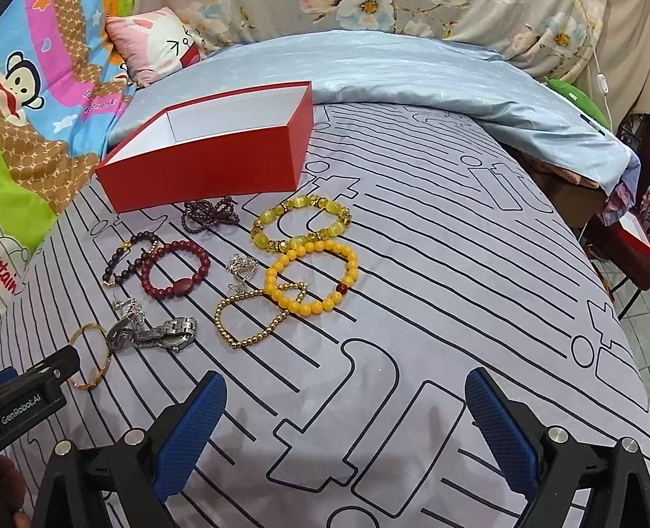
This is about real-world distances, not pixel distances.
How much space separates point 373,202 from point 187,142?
7.07 inches

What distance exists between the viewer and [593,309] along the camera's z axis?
16.3cm

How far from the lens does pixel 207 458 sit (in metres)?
0.125

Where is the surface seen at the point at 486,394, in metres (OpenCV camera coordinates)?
(0.057, 0.045, 0.087)

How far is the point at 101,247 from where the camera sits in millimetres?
252

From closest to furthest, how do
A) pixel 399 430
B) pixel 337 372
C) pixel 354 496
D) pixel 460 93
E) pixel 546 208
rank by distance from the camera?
1. pixel 354 496
2. pixel 399 430
3. pixel 337 372
4. pixel 546 208
5. pixel 460 93

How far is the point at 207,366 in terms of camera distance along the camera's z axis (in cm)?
16.6

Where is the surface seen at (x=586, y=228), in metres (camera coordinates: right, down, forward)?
(0.812, -0.139, 0.660)

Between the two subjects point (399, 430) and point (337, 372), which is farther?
point (337, 372)

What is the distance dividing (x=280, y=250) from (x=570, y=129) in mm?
613

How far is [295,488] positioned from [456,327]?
0.133 metres

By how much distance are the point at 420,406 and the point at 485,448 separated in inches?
1.78

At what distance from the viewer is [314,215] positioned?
9.86 inches

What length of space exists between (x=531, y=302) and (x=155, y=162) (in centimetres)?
34.7

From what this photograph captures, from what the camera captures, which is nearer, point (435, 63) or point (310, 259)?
point (310, 259)

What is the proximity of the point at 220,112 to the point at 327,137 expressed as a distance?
0.172 metres

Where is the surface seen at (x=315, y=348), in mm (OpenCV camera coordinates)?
(-6, 49, 170)

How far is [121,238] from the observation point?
0.844 ft

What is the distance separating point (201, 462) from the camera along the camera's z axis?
124 millimetres

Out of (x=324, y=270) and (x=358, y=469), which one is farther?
(x=324, y=270)

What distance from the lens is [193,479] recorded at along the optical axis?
11.7 cm

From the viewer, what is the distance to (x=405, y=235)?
22.6 centimetres

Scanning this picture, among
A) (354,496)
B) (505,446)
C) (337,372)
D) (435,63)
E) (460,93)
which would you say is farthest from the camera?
(435,63)
